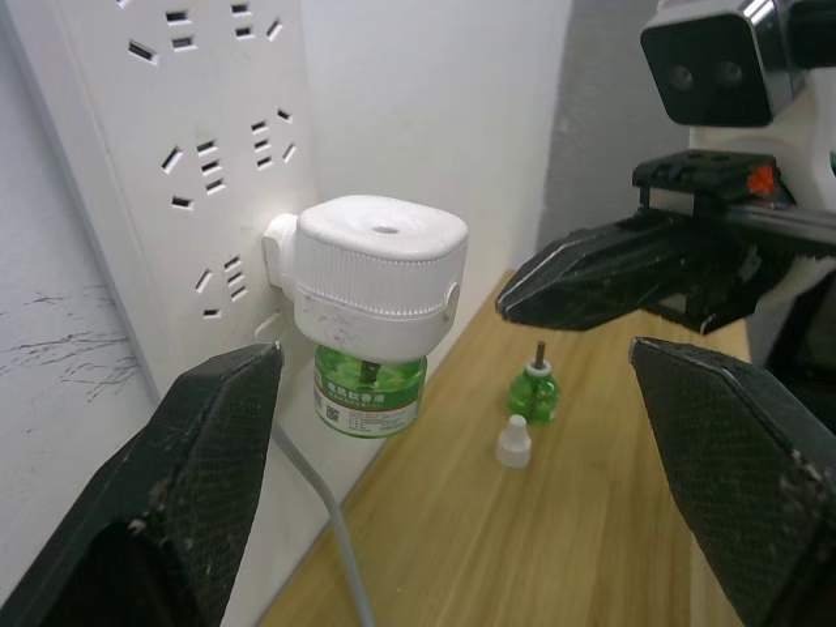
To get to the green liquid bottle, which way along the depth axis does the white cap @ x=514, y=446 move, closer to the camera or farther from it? Closer
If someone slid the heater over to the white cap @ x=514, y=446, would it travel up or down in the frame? Down
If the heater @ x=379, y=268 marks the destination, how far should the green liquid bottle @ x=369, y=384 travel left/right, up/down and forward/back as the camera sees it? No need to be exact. Right: 1 cm, up: 4 cm, back: 3 cm
